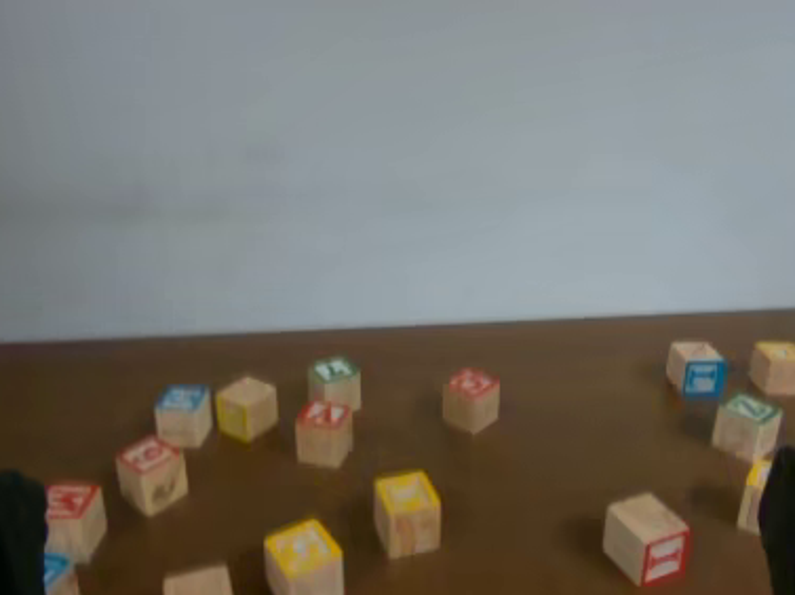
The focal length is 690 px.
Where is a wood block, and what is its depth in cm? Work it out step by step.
Pixel: (247, 397)
Opposite edges: (247, 378), (247, 442)
Apparent size = 442 - 378 = 64 px
Physical size ≈ 4.4 cm
Depth = focal length × physical size / apparent size = 690 × 4.4 / 64 = 47.4 cm
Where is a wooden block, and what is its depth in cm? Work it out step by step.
Pixel: (408, 507)
Opposite edges: (400, 476), (414, 553)
Apparent size = √((414 - 400)² + (553 - 476)²) = 78 px
Physical size ≈ 4.1 cm
Depth = focal length × physical size / apparent size = 690 × 4.1 / 78 = 36.3 cm
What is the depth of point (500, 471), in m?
0.450
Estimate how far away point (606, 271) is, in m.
0.660
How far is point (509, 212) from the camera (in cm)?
63.1
